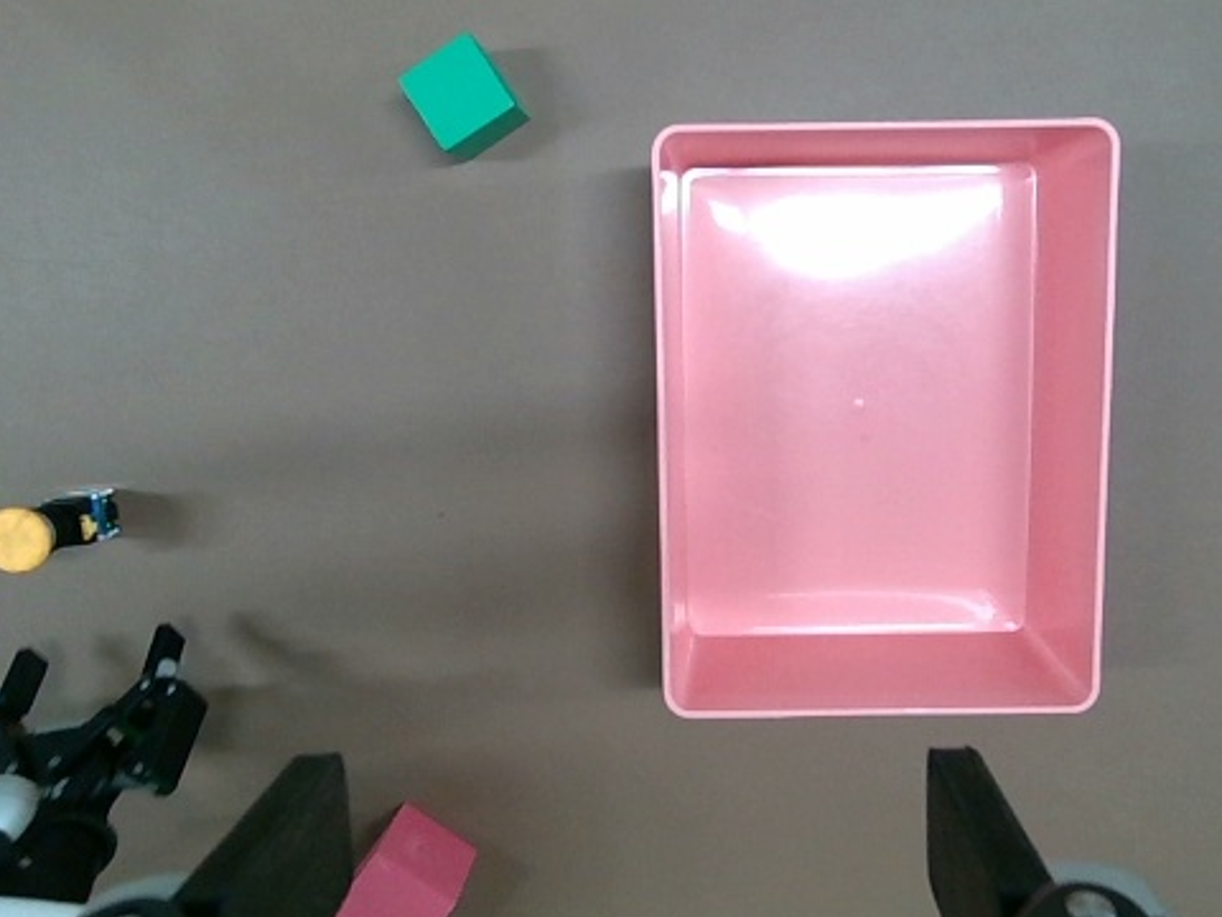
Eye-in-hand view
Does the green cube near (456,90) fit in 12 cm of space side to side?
Yes
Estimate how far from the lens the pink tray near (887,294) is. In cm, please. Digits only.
61.3
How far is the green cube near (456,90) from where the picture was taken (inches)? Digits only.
21.9
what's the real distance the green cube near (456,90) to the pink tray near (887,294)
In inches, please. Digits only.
11.1
